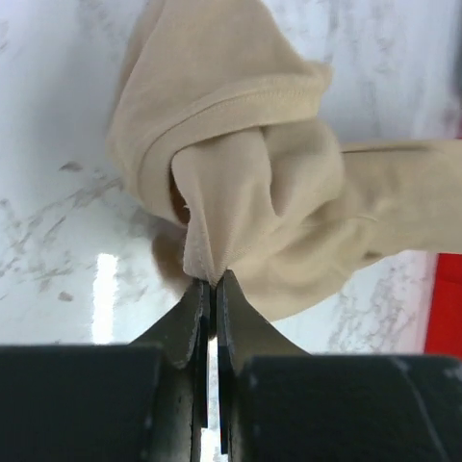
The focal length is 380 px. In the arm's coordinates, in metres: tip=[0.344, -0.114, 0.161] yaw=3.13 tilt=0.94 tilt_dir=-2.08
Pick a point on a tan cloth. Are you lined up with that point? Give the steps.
Tan cloth: pixel (293, 209)
Spot straight below the gripper: (103, 242)
Offset right in the picture ≈ 0.080 m
Offset up in the picture ≈ 0.026 m
Picture right, in the arm's axes = (cos(yaw), sin(yaw)) = (cos(3.13), sin(3.13)) = (-1.000, 0.012)
Picture up, in the arm's axes = (-sin(yaw), cos(yaw)) = (-0.012, -1.000)
Move = offset right × picture right + offset up × picture up = 0.080 × (-1.000, 0.012) + 0.026 × (-0.012, -1.000) = (-0.080, -0.025) m
New position = tip + move = (0.344, -0.114) + (-0.080, -0.025) = (0.264, -0.139) m
Length of the move = √((-0.080)² + (-0.025)²) = 0.084 m
Lined up (within 0.02 m)? 0.084 ≥ 0.02, so no
